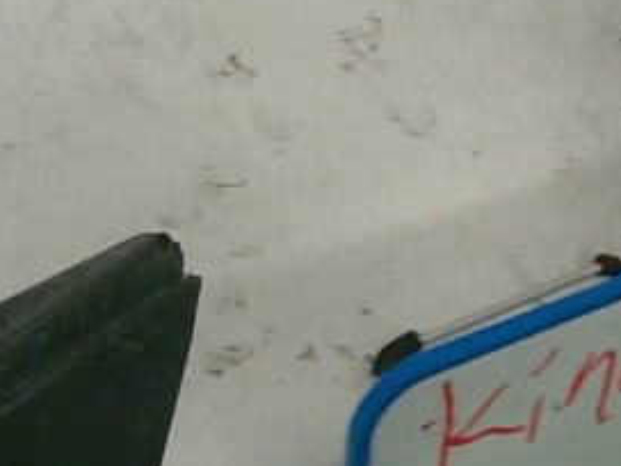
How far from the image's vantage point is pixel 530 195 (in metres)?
0.50

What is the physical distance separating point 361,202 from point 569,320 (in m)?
0.21

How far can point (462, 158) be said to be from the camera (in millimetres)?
496

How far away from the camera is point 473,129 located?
0.50 meters

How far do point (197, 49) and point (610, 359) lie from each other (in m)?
0.26

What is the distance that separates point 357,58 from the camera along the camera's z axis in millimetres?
494

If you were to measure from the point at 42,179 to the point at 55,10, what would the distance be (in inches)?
3.09

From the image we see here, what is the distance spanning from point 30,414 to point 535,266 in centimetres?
40.8

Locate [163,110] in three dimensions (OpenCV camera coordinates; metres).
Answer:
(-0.063, -0.055, 0.454)

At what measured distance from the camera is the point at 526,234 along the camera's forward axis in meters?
0.50

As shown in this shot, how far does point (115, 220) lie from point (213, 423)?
9.3 centimetres

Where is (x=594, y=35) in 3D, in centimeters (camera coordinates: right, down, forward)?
(16.5, -11.5, 55.1)

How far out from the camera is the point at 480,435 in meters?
0.28

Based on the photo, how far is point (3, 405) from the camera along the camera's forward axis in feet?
0.34

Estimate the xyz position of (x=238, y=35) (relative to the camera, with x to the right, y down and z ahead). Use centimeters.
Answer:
(-3.2, -9.4, 47.6)

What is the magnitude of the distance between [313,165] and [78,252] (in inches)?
4.35

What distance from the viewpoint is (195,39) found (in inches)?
18.45

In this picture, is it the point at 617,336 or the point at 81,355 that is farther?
the point at 617,336

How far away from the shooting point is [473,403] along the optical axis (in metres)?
0.27
